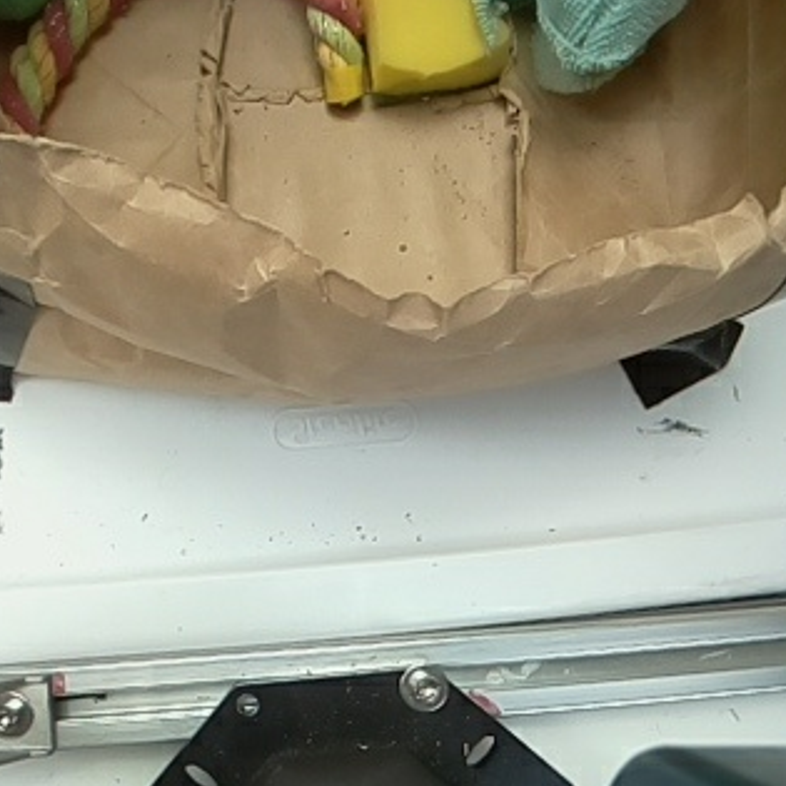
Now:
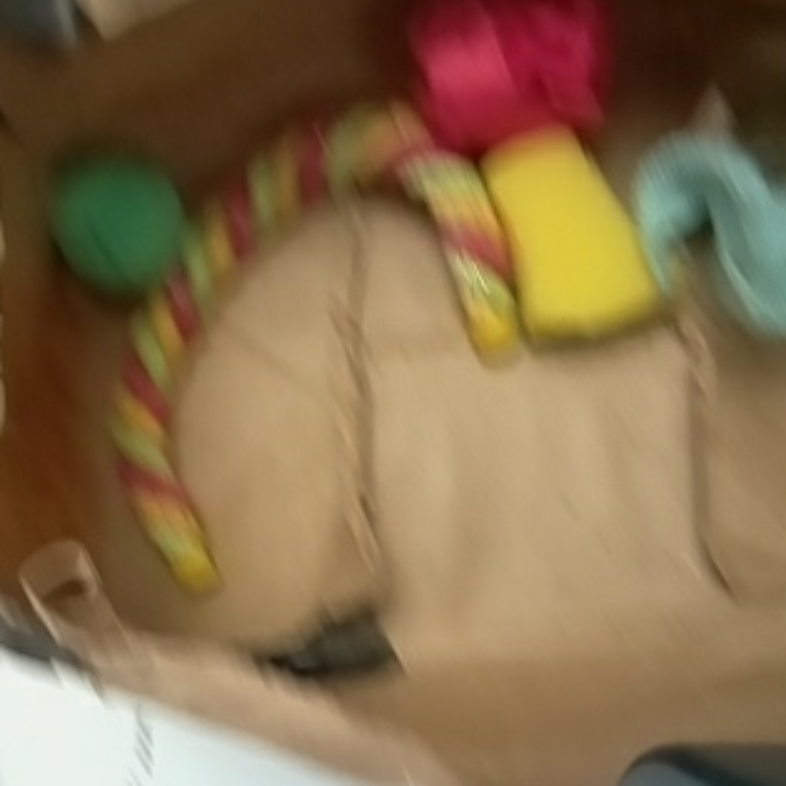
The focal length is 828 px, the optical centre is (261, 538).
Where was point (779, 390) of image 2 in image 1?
[580, 154]
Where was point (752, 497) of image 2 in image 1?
[551, 243]
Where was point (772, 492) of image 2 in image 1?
[568, 239]
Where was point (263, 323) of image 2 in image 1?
[136, 60]
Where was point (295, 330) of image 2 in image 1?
[166, 69]
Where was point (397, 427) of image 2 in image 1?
[254, 165]
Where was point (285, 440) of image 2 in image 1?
[150, 168]
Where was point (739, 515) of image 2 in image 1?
[540, 257]
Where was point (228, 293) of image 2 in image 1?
[99, 32]
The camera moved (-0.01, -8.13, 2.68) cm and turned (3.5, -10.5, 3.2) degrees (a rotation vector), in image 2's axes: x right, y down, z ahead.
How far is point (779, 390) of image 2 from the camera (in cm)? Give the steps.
Same point in image 1: (580, 154)
Lens distortion: too large to triangulate
Depth by eye ≈ 24.0 cm
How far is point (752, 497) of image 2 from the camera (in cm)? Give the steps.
Same point in image 1: (551, 243)
Lens distortion: too large to triangulate
Depth by eye ≈ 24.2 cm
